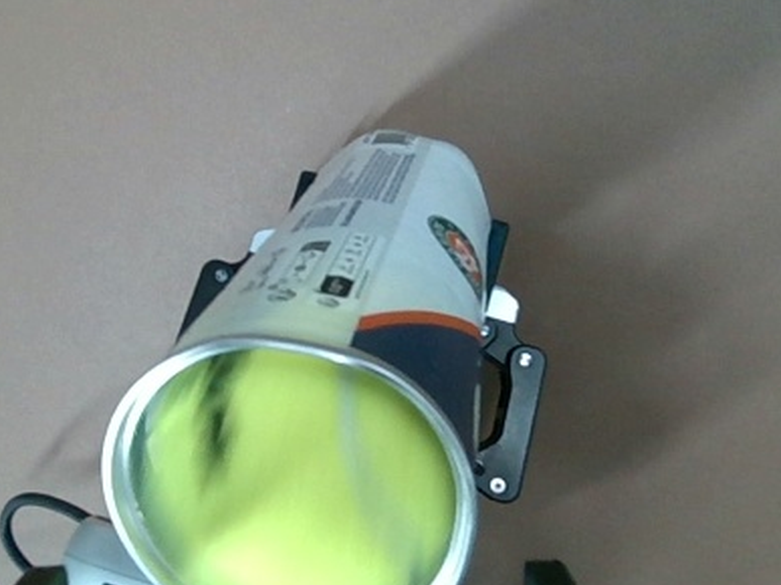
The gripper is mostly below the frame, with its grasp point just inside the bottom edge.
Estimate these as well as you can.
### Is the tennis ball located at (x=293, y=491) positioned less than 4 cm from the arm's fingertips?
yes

